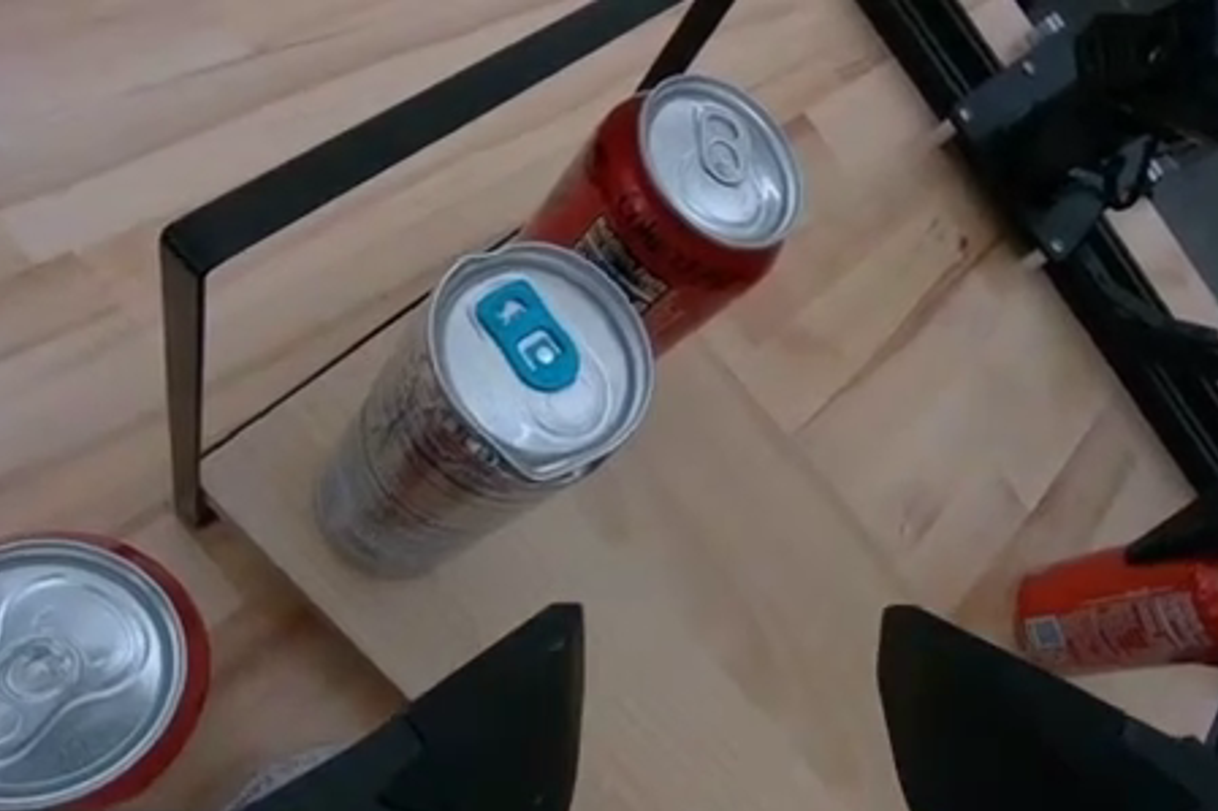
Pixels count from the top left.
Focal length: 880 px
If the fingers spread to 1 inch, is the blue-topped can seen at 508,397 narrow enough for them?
No.
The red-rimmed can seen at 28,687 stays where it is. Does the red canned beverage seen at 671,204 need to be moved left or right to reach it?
Left.
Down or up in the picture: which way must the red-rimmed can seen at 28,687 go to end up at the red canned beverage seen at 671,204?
Up.
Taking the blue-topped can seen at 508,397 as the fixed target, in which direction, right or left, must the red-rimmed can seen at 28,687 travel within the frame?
Right.
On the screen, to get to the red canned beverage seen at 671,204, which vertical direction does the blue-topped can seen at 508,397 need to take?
Up.
